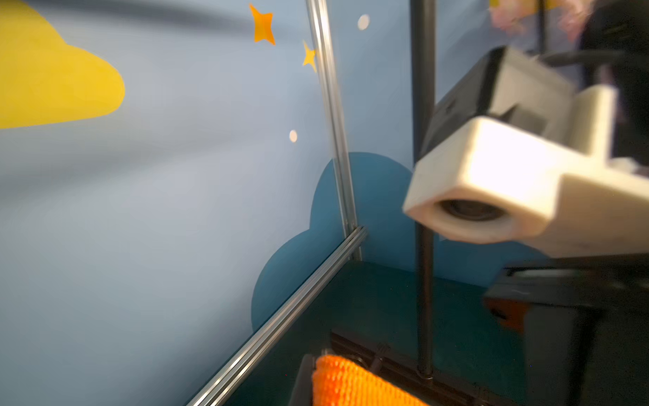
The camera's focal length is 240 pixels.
1. Figure out whether the spot at pixel column 280, row 72 or the spot at pixel column 136, row 159 is nearer the camera.
Between the spot at pixel column 136, row 159 and the spot at pixel column 280, row 72, the one closer to the camera is the spot at pixel column 136, row 159.
2. So how far is the spot at pixel column 106, row 159 from the spot at pixel column 136, row 159?
The 3D distance between the spot at pixel column 106, row 159 and the spot at pixel column 136, row 159 comes to 3.0 centimeters.
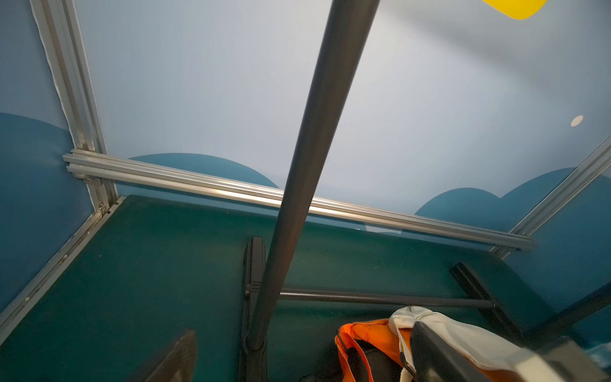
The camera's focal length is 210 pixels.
3. Figure out whether the spot at pixel column 511, row 56 or the spot at pixel column 146, row 42 is nearer the camera.
Between the spot at pixel column 146, row 42 and the spot at pixel column 511, row 56, the one closer to the camera is the spot at pixel column 146, row 42.
4. So how far is the spot at pixel column 252, row 31 from the spot at pixel column 99, row 35?
The 3D distance between the spot at pixel column 252, row 31 and the spot at pixel column 99, row 35 comes to 22.1 centimeters.
